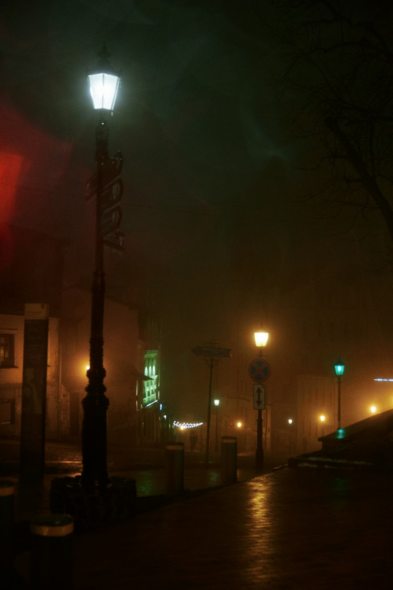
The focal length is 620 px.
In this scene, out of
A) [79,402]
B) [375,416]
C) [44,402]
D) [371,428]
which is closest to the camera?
[44,402]

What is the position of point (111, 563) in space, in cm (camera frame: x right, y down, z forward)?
(-79, 251, 580)

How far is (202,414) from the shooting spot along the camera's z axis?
5581 cm

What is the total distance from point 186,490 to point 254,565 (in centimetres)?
575

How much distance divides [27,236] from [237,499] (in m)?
24.8

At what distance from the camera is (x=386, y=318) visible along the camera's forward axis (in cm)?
5053

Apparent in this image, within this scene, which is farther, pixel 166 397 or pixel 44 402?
pixel 166 397

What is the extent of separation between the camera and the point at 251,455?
3020cm

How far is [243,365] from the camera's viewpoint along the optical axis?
53.5m

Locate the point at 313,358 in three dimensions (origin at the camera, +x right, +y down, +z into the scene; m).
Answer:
(9.29, 5.06, 49.47)

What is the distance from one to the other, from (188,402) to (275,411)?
13337 millimetres

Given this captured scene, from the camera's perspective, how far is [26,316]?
42.7 feet

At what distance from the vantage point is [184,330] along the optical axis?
59562 millimetres

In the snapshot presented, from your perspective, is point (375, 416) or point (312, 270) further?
point (312, 270)

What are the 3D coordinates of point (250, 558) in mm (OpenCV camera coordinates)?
(532, 2576, 6066)

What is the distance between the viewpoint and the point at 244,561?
236 inches

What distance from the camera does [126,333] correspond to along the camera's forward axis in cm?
4028

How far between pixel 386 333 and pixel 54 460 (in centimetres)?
3747

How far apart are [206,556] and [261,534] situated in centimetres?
115

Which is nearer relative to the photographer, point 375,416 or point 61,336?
point 375,416

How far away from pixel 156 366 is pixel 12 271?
66.9 feet

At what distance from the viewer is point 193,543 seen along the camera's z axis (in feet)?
21.7

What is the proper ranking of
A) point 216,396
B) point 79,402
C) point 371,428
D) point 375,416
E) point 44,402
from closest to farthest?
point 44,402 < point 371,428 < point 375,416 < point 79,402 < point 216,396
